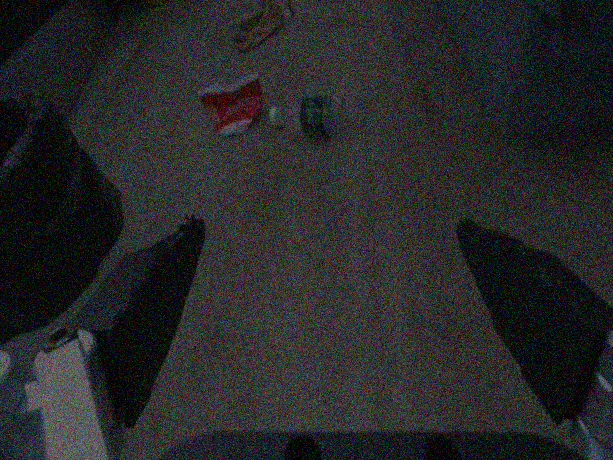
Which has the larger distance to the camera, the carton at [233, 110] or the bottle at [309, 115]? carton
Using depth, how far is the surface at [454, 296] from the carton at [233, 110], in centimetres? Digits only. 58
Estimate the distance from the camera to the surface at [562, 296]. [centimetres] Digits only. 8
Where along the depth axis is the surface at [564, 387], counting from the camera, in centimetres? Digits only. 8
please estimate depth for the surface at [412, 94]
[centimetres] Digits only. 67
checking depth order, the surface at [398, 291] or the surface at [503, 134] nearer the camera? surface at [398, 291]
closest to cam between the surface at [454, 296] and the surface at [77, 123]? surface at [454, 296]
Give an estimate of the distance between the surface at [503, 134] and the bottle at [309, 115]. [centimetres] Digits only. 35
